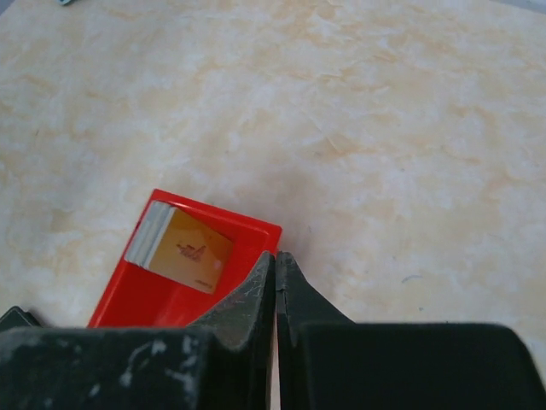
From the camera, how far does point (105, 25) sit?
0.521 metres

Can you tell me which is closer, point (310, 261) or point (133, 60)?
point (310, 261)

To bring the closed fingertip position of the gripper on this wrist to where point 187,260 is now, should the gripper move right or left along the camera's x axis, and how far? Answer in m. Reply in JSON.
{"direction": "left", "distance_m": 0.076}

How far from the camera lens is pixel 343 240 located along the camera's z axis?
35.1 centimetres

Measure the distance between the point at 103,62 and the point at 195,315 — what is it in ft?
1.177

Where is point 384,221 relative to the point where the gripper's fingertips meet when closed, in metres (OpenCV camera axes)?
(0.105, -0.005, 0.201)

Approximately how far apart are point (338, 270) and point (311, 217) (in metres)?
0.058

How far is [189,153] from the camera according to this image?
0.419 meters

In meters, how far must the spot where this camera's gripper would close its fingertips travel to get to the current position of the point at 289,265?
0.025

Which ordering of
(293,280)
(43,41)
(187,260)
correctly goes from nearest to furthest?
(293,280), (187,260), (43,41)

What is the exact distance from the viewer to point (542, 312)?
297mm

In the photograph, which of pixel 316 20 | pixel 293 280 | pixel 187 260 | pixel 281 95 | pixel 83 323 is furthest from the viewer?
pixel 316 20

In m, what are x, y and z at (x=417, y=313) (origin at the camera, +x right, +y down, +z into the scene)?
(0.126, 0.095, 0.316)

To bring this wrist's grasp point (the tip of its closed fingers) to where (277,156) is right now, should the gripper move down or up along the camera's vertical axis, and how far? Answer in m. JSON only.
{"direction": "up", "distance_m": 0.073}

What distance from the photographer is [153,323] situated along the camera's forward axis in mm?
353

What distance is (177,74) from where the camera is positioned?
0.464 meters

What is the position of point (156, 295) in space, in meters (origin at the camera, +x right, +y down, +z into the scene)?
(-0.107, 0.084, 0.343)

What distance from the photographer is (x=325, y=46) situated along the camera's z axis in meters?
0.437

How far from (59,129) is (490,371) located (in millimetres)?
533

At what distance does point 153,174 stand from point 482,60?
38.4 cm

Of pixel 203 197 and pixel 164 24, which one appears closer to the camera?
pixel 203 197

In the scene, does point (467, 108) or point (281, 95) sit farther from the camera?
point (281, 95)

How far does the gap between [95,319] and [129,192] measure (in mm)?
164

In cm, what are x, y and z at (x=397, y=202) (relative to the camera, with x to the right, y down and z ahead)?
(12.1, -0.2, 35.4)

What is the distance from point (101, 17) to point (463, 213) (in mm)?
537

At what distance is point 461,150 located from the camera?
14.16 inches

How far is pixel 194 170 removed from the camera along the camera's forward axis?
41.0cm
